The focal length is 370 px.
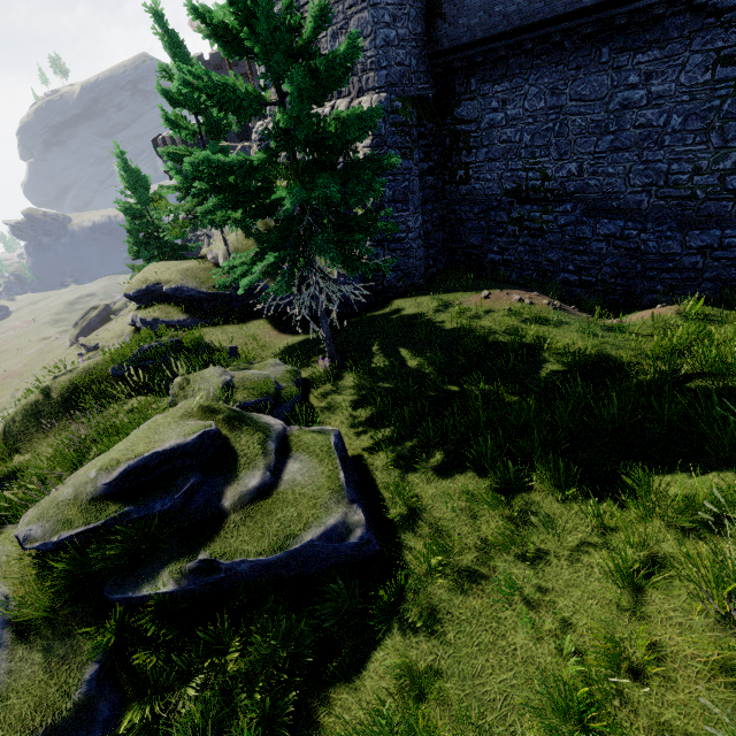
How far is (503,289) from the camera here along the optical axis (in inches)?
576

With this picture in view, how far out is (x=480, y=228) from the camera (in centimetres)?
1833

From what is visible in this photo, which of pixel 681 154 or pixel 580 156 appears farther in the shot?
pixel 580 156

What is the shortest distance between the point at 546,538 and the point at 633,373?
4770mm

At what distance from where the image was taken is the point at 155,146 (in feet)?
136

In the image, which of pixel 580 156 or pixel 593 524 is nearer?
pixel 593 524

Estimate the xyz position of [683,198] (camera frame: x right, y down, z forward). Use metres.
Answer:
(11.22, -6.03, 13.08)

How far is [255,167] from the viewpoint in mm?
9234

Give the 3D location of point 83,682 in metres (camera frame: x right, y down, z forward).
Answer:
(-4.13, 4.56, 5.34)

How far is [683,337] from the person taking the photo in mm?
9156

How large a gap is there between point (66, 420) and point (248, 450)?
31.8 ft

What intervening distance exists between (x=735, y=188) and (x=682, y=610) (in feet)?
47.0

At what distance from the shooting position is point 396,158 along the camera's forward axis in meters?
9.83

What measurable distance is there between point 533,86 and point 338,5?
28.0 ft

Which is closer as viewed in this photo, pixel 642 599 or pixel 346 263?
pixel 642 599

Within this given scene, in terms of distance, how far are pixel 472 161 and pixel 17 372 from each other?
3101 inches

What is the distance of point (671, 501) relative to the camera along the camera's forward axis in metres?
5.24

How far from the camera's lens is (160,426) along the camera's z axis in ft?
26.5

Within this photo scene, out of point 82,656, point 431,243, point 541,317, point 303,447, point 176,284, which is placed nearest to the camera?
point 82,656

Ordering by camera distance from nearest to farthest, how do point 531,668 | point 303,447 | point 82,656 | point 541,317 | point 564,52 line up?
point 531,668 → point 82,656 → point 303,447 → point 541,317 → point 564,52

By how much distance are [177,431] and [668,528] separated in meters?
8.65

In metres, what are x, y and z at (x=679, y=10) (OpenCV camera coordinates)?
(9.45, -10.85, 11.18)

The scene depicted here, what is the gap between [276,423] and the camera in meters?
8.73
